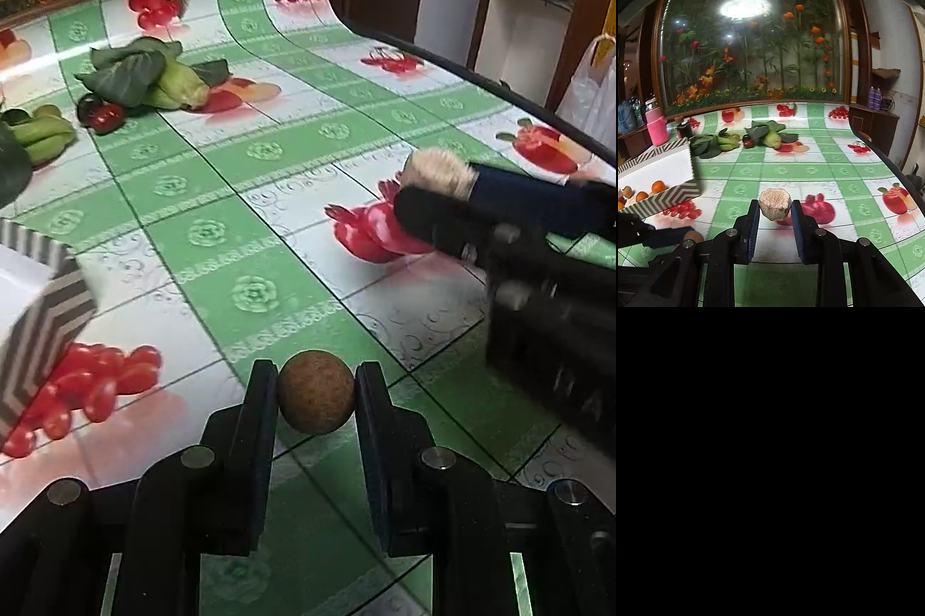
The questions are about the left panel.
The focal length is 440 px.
the round brown fruit at (316, 402) depth from viewpoint	11.2 centimeters
the chevron-edged box at (13, 384) depth estimate	13.9 centimeters
farther from viewpoint the tablecloth at (205, 235) vs the spot at (142, 63)	the spot at (142, 63)
nearer the camera, the spot at (400, 356) or the pale ridged fruit at (438, 167)	the pale ridged fruit at (438, 167)
the spot at (547, 79) distance to camera	108.2 centimeters
